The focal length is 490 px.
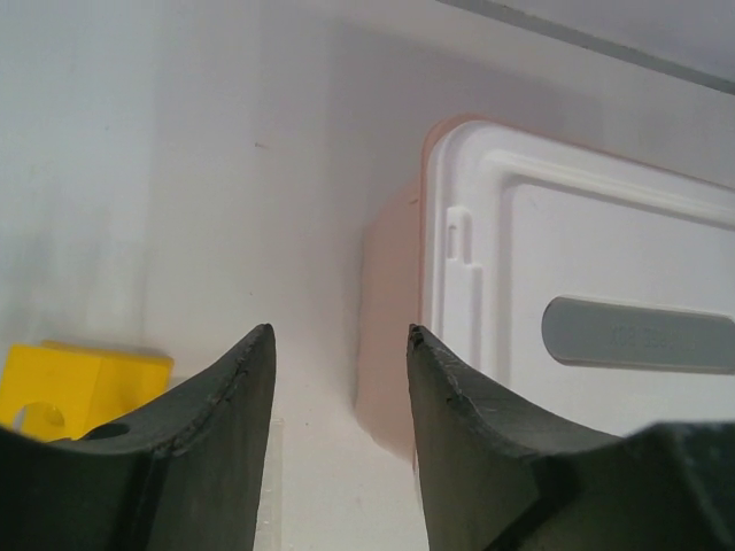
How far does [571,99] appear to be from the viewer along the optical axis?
1.740 feet

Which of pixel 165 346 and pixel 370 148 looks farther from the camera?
pixel 370 148

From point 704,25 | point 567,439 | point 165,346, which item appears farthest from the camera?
point 704,25

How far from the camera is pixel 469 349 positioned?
238mm

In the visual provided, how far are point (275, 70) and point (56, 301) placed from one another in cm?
23.5

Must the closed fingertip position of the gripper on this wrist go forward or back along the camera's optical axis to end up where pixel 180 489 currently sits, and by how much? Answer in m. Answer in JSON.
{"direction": "back", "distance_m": 0.086}

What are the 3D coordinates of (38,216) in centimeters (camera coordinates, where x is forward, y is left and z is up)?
(30.5, 21.1, 3.8)

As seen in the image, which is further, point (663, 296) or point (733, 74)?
point (733, 74)

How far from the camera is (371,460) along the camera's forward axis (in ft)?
1.22

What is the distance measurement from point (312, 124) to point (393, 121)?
7.5cm

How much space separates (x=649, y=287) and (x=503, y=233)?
0.346ft

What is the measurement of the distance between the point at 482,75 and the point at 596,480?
1.624 ft

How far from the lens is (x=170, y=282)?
13.09 inches

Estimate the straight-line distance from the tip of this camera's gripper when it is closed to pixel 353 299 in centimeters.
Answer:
23.9

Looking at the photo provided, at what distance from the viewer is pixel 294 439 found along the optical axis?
351 millimetres

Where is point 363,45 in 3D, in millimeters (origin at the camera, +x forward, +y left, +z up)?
(430, 4, 201)

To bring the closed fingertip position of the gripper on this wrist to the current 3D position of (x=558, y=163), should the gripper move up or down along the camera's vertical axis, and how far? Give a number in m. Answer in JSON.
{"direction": "up", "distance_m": 0.080}

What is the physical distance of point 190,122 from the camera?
13.99 inches

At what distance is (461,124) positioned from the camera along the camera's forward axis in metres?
0.27

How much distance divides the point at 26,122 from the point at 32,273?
3.96 inches

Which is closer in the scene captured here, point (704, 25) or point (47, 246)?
point (47, 246)

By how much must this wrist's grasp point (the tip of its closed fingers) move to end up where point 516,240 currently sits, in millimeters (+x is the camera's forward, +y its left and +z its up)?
(108, -84, 36)

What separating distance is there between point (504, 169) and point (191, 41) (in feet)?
0.85

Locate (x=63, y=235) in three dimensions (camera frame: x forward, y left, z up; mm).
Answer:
(309, 197, 26)

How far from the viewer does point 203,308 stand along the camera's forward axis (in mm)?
339

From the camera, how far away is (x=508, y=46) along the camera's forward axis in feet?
1.65

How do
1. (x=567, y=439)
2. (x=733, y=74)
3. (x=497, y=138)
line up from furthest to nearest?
1. (x=733, y=74)
2. (x=497, y=138)
3. (x=567, y=439)
